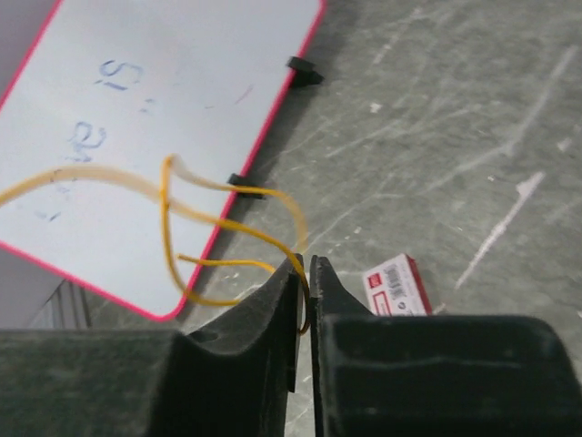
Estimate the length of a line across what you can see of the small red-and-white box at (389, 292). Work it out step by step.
Physical size ≈ 4.0 cm
Endpoints: (368, 300), (421, 282)
Size in the image = √((421 − 368)² + (300 − 282)²) = 56 px
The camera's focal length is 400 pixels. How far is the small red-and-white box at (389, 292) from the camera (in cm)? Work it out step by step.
Depth = focal length × physical size / size in the image = 400 × 4.0 / 56 = 28.6 cm
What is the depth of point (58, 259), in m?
0.427
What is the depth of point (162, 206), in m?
0.433
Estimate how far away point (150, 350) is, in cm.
3.3
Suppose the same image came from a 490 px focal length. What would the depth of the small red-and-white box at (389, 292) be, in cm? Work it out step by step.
Depth = focal length × physical size / size in the image = 490 × 4.0 / 56 = 35.0 cm
